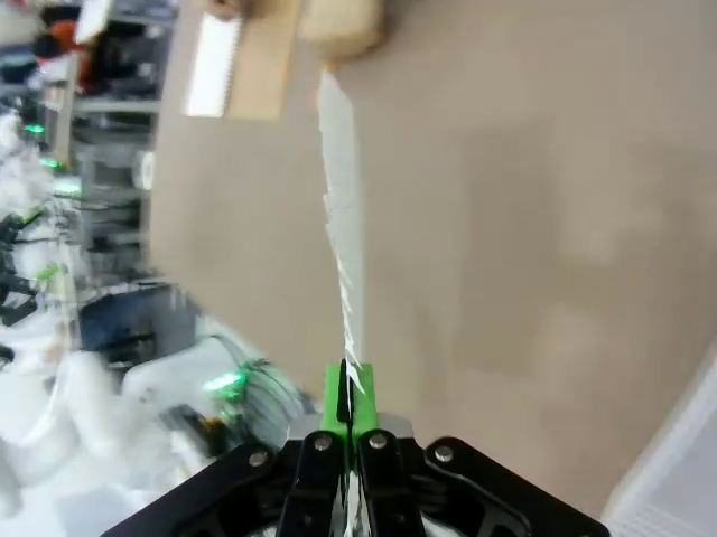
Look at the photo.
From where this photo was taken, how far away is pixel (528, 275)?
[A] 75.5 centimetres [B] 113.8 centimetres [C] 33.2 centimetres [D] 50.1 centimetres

[C]

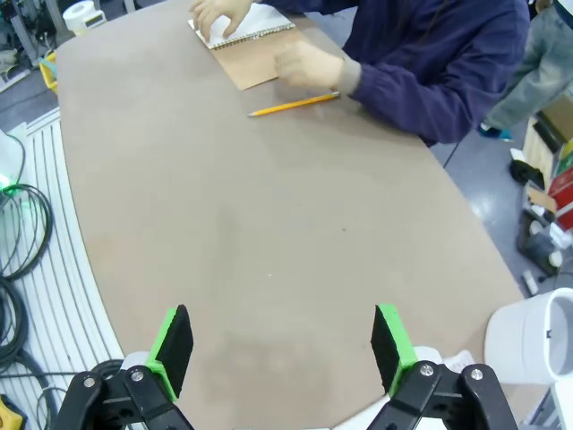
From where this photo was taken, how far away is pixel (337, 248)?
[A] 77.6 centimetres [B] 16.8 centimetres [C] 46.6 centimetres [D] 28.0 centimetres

[C]

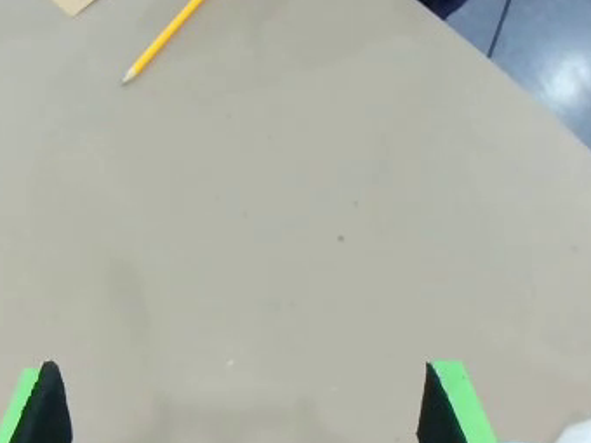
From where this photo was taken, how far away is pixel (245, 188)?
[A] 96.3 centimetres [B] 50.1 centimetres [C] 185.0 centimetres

[B]

